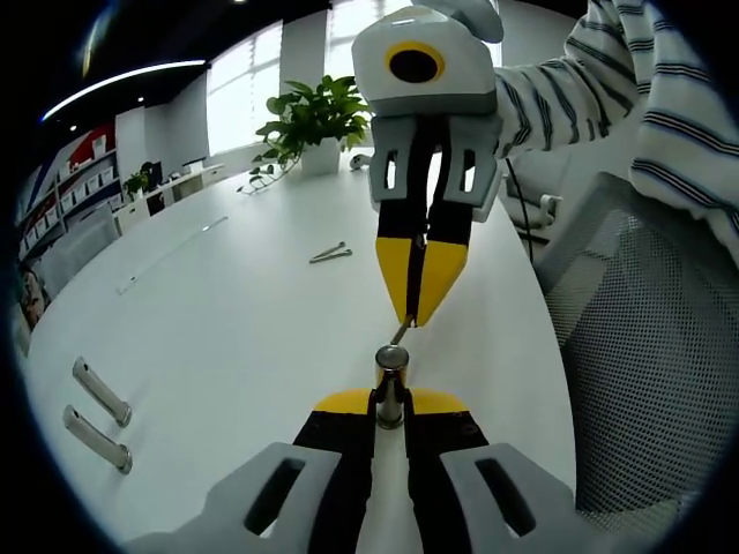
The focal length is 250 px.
- What distance is the point at (286,316) from the camera at, in inches? Return JSON.
- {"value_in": 7.9}
- Please report the distance between the lens and the potted plant at (313,115). I need it in inches. Return JSON.
- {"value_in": 23.7}
